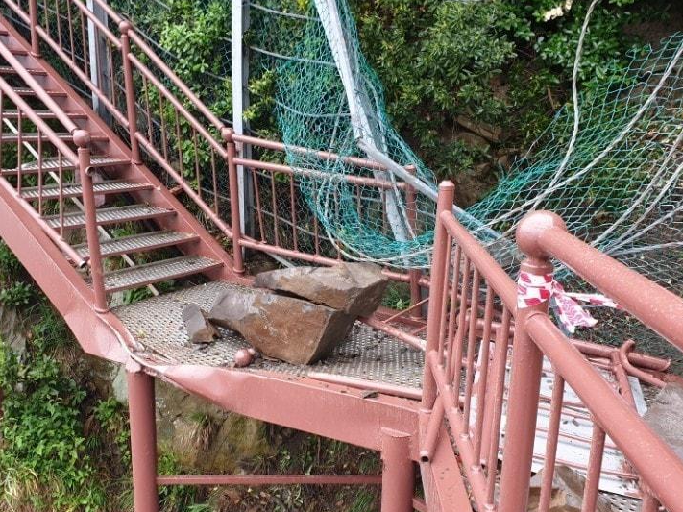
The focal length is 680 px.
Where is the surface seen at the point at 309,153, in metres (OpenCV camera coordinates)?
(-0.19, -0.61, 4.10)

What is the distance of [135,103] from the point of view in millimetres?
5438

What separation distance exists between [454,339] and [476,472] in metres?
0.59

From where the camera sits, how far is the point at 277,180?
4.95m

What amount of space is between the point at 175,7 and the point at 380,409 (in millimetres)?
3759

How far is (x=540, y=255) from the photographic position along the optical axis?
3.83ft

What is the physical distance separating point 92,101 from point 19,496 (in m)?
3.23

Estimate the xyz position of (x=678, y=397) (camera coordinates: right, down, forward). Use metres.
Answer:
(1.22, 0.51, 2.48)

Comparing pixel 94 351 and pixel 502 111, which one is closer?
pixel 94 351

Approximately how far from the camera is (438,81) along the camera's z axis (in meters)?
4.74

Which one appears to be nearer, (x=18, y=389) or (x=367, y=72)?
(x=367, y=72)

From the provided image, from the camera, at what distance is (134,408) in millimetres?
3752

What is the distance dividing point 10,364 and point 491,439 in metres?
4.69

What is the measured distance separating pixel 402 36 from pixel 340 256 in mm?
1594

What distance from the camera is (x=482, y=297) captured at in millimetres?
4402

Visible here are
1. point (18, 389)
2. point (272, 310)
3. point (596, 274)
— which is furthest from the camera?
point (18, 389)

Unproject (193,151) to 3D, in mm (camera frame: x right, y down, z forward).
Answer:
(-1133, -799, 5206)

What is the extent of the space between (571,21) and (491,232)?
6.85 ft

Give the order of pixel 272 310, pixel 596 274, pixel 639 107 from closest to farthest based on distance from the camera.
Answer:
pixel 596 274
pixel 272 310
pixel 639 107

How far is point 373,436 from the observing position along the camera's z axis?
2888 millimetres

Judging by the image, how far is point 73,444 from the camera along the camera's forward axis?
5.20 metres

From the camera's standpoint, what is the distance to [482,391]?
1.62m
